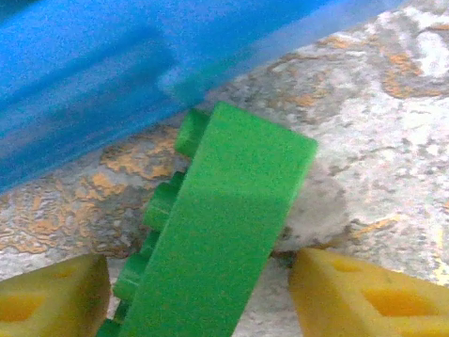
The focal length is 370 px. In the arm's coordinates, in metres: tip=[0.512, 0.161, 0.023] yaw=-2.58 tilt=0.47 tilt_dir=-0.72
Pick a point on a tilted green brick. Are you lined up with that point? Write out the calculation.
Tilted green brick: at (227, 225)
Where the gripper would land: (204, 270)
Offset right in the image ≈ 0.008 m
Offset up in the image ≈ 0.017 m
Image right, in the arm's axes = (cos(yaw), sin(yaw)) = (cos(-2.58), sin(-2.58)) = (-0.846, -0.533)
Image up, in the arm's axes = (-sin(yaw), cos(yaw)) = (0.533, -0.846)
Move = offset right · image right + offset up · image up = 0.008 · (-0.846, -0.533) + 0.017 · (0.533, -0.846) = (0.002, -0.019) m
New position = tip + move = (0.512, 0.161) + (0.002, -0.019) = (0.514, 0.142) m
Distance to move = √(0.002² + (-0.019)²) = 0.019 m
Lined up (within 0.02 m)? 0.019 < 0.02, so yes
